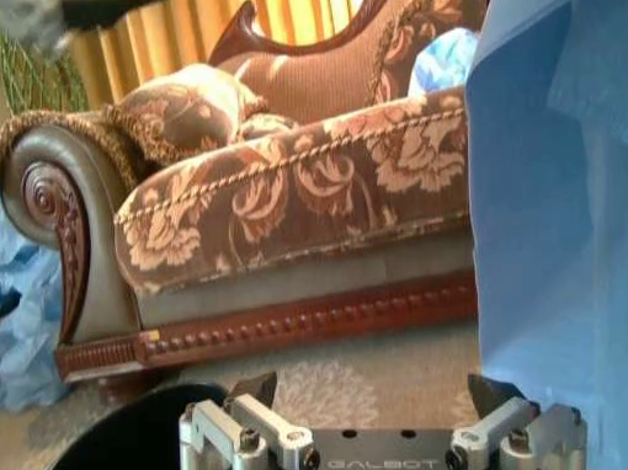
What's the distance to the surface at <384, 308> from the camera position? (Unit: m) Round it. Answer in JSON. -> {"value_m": 0.97}
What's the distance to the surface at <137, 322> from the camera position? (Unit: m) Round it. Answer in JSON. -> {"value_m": 1.12}
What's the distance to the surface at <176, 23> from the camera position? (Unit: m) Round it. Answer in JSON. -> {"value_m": 2.62}
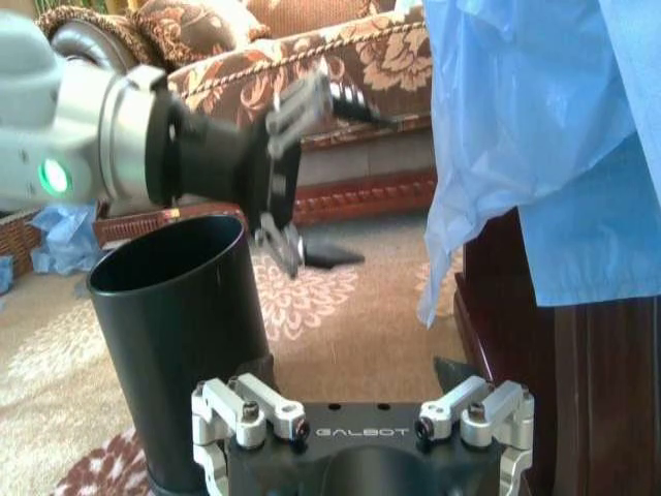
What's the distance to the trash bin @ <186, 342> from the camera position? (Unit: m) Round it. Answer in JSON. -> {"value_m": 0.41}
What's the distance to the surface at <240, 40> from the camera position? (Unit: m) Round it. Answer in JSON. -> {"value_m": 1.26}
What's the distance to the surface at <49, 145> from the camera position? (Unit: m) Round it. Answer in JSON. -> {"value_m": 0.22}
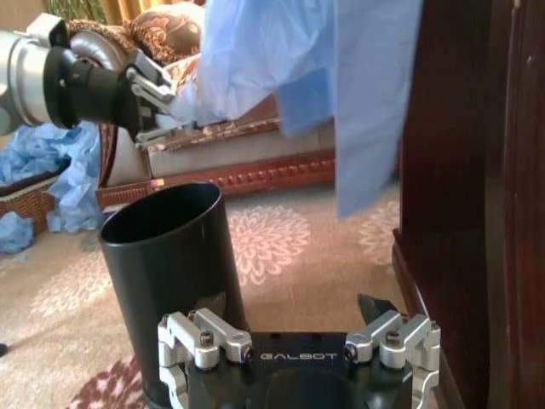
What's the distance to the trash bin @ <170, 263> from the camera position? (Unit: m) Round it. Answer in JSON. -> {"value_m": 0.41}
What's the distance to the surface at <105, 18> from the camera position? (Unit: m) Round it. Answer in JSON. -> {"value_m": 2.49}
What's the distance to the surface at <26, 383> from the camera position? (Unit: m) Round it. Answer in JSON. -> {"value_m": 0.61}
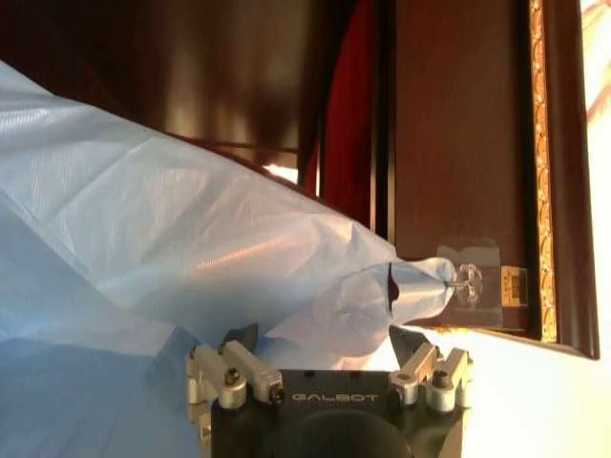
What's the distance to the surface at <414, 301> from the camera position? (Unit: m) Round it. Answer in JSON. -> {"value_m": 0.24}
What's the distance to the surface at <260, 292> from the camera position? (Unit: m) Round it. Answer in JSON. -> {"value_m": 0.23}
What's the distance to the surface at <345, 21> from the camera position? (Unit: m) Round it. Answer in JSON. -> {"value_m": 0.60}
